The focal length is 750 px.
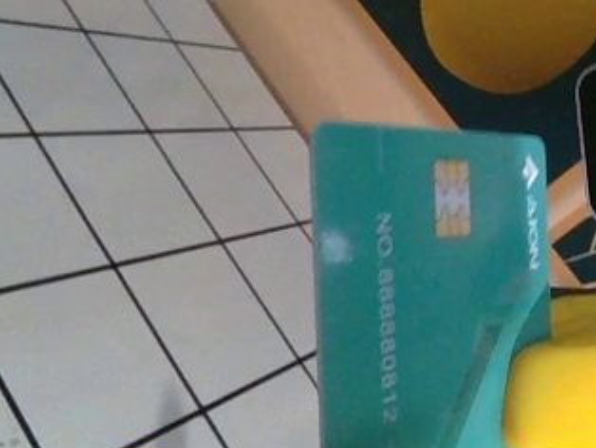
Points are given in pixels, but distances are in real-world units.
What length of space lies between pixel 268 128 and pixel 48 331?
0.341m

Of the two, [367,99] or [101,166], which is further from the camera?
[367,99]

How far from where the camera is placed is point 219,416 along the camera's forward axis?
43.0cm

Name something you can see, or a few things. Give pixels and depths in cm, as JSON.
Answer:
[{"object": "teal card", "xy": [416, 384], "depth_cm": 10.2}]

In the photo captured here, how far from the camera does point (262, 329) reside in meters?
0.503

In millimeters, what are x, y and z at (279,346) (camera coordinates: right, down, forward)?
(-11, 81, 504)

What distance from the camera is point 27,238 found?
420 mm

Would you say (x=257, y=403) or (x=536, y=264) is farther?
(x=257, y=403)

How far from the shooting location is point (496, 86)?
670 millimetres

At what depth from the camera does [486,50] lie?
67.1 cm

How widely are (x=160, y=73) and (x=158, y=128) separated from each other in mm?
71

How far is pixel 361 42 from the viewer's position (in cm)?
73.4

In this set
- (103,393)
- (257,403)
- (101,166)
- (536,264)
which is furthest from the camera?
(101,166)

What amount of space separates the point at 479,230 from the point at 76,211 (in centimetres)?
38.0

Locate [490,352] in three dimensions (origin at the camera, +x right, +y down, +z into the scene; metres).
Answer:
(0.029, 0.019, 0.113)

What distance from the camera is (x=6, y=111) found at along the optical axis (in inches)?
18.55

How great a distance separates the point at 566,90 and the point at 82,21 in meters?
0.405

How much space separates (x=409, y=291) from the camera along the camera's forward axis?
10.1 cm
